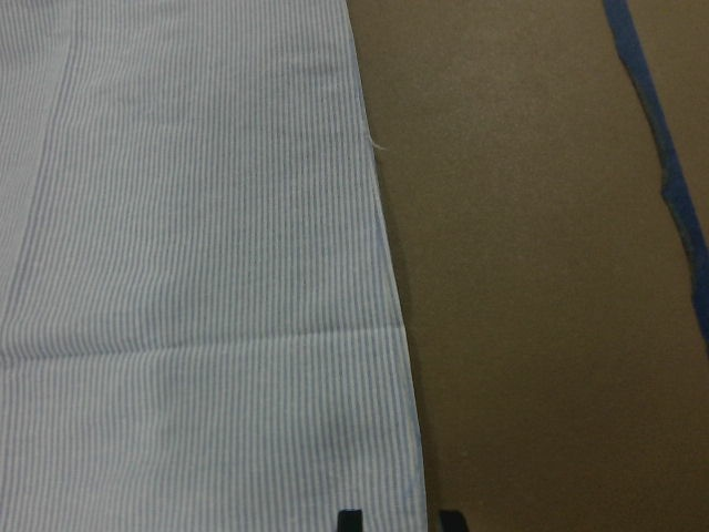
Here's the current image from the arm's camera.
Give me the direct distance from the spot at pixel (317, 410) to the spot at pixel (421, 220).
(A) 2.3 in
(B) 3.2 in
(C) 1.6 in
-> B
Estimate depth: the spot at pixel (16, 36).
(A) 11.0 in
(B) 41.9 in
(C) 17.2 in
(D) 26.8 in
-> A
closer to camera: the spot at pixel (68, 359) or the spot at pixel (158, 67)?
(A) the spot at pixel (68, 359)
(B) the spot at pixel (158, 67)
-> A
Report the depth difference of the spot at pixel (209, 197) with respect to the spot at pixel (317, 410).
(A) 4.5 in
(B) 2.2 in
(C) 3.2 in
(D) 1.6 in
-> D
